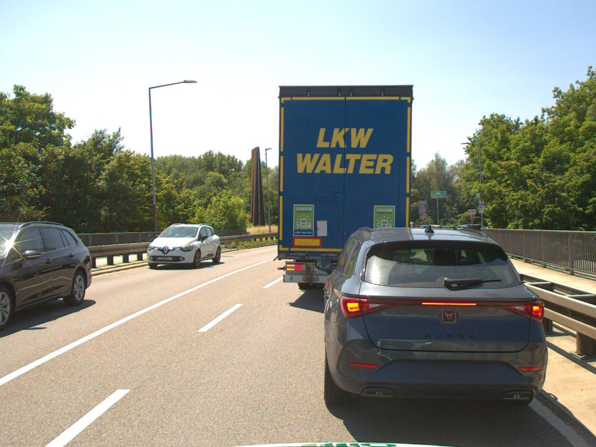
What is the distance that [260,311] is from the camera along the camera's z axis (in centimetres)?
1053

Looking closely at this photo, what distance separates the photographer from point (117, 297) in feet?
41.2

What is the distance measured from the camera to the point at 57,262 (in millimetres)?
10226

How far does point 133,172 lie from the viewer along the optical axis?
113 ft

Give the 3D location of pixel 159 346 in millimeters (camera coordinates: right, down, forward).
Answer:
(-1713, 1450, 7499)

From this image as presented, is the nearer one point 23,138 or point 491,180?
point 23,138

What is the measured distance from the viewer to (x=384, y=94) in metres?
11.4

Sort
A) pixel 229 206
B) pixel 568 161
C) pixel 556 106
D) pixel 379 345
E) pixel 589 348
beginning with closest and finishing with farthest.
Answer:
pixel 379 345 < pixel 589 348 < pixel 229 206 < pixel 568 161 < pixel 556 106

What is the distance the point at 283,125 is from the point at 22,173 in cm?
2312

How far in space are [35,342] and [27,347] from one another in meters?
0.43

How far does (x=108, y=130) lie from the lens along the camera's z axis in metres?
35.4

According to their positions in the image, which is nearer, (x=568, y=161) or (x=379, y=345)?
(x=379, y=345)

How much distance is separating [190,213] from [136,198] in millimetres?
12867

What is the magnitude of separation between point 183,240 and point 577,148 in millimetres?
38570

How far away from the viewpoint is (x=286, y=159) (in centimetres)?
1170

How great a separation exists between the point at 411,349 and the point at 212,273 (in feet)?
49.2

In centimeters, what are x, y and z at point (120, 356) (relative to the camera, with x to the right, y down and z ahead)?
(-201, 144, 688)

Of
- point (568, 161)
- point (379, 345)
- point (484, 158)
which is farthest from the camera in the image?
point (484, 158)

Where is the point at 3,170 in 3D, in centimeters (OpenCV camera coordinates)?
(-1364, -236, 2829)

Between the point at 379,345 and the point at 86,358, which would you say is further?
the point at 86,358

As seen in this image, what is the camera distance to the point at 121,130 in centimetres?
3696

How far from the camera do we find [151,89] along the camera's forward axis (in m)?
32.8

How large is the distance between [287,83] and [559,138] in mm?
44217
